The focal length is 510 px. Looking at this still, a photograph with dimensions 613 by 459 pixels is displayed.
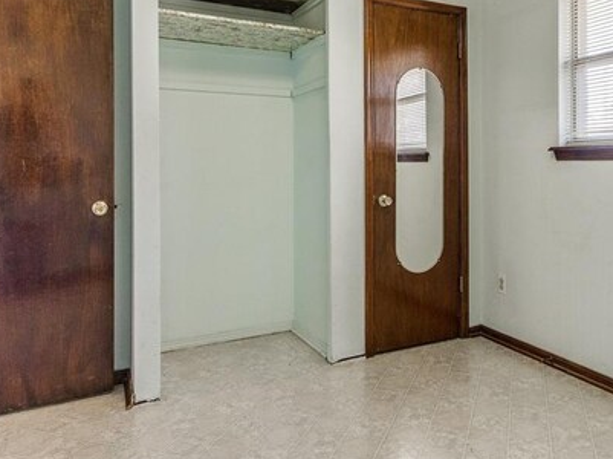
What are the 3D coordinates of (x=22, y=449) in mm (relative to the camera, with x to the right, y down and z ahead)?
(-1164, 894, 2314)

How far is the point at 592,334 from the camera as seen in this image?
2713 millimetres

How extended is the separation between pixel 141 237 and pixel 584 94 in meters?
2.49

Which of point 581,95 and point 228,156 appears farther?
point 228,156

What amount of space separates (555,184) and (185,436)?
91.3 inches

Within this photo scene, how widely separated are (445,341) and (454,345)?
7 centimetres

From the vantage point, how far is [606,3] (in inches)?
98.6

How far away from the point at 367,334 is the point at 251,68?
1896 mm

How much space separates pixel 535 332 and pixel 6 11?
3.30 m

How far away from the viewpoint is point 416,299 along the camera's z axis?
331 centimetres

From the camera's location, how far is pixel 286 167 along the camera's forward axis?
3616 millimetres

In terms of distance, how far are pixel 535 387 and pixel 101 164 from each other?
8.22 feet

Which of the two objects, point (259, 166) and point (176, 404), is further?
point (259, 166)

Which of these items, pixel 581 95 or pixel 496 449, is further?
pixel 581 95

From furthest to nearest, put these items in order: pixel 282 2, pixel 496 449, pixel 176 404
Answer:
1. pixel 282 2
2. pixel 176 404
3. pixel 496 449

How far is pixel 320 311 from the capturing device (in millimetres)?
3318

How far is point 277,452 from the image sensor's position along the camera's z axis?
2199 millimetres

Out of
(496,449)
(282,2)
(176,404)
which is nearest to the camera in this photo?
(496,449)

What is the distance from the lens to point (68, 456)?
2.24m

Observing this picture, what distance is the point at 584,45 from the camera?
2.65 metres

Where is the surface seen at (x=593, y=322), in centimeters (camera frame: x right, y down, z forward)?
(155, 50, 270)

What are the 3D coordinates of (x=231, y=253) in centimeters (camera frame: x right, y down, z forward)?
(-49, 15, 353)

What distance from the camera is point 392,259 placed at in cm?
322
